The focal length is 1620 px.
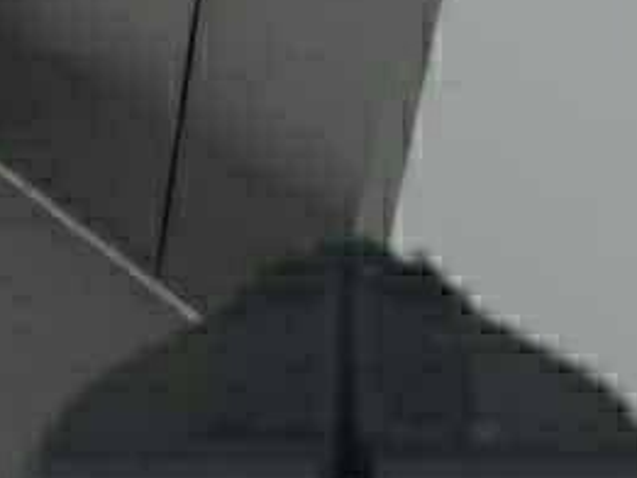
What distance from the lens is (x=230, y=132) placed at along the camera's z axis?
6.962 ft

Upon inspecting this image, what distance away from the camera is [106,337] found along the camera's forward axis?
216.9 centimetres

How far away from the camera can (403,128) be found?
156.8 centimetres

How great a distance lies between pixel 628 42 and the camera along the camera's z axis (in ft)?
4.488

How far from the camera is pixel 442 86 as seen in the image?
1.521 m

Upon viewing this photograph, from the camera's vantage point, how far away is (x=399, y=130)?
1575 mm

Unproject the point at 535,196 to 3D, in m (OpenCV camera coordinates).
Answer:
(0.197, -0.039, 1.473)

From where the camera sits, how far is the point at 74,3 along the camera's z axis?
2.290 m

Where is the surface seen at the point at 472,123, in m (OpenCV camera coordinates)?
(0.142, -0.108, 1.507)

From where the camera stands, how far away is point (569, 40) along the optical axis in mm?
1410

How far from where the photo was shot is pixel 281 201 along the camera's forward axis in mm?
2082

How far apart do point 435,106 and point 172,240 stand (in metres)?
0.800

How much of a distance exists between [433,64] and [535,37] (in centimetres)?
12.4

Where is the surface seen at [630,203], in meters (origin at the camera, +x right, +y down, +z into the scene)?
(0.270, -0.031, 1.403)

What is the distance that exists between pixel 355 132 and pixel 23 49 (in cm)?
66.5
